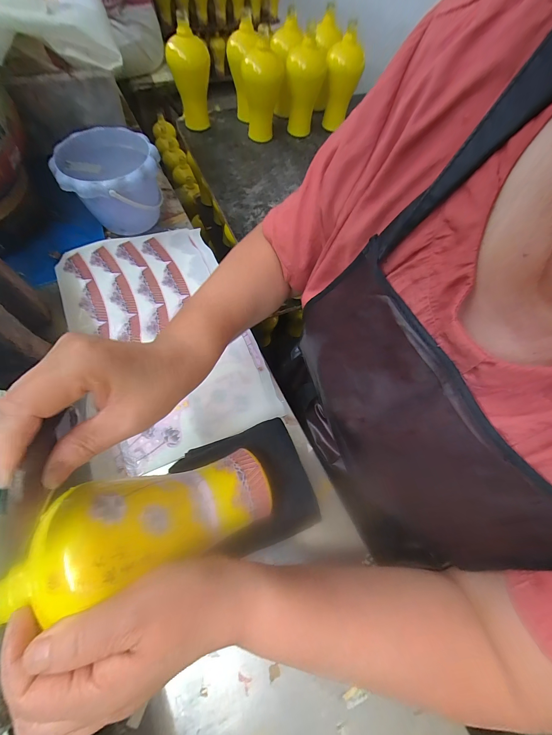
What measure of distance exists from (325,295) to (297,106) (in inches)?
33.63

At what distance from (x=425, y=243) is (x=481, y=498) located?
0.181m

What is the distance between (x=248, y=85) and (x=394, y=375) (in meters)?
0.941

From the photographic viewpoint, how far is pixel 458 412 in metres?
0.187

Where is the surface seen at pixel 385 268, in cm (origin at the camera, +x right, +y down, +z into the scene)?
(8.5, -7.7, 21.9)

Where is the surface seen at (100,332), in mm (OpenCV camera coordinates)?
(-271, -55, 437)

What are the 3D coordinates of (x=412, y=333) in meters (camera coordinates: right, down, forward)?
(0.101, -0.025, 0.209)

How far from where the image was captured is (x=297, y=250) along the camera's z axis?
29.4 centimetres

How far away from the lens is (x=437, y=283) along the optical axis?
19.5 cm

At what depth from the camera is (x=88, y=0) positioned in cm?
54.0

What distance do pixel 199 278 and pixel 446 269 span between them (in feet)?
1.323

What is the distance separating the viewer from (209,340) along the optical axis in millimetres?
250

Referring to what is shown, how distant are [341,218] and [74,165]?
502 mm

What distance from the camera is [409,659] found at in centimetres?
19.1

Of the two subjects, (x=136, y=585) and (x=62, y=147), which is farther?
(x=62, y=147)

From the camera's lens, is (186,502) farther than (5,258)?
No

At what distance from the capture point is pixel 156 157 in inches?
18.25

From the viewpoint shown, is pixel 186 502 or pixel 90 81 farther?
pixel 90 81

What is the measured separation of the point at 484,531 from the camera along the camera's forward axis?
0.204 meters

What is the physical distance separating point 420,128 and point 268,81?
32.41 inches

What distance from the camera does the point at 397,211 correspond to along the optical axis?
207 mm

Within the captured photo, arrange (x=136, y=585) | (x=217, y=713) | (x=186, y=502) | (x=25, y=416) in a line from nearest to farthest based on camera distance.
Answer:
(x=25, y=416)
(x=136, y=585)
(x=186, y=502)
(x=217, y=713)

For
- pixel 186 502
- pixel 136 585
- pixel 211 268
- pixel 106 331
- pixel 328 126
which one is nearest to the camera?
pixel 136 585
